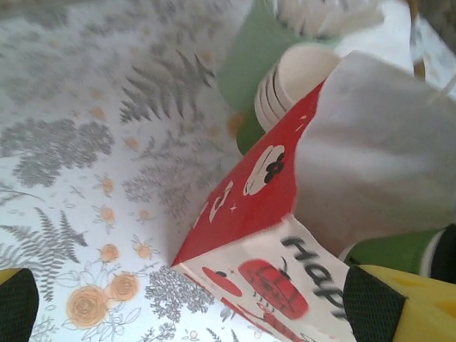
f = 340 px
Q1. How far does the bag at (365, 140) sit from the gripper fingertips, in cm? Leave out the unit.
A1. 19.4

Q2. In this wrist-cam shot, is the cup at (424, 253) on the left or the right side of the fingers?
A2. right

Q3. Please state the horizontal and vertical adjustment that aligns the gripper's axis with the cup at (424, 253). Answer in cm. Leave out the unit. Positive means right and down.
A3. [14.1, 6.4]

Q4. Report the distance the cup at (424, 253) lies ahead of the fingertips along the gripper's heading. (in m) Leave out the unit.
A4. 0.084

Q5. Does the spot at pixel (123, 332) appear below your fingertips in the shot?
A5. yes

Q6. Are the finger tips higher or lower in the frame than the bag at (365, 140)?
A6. lower

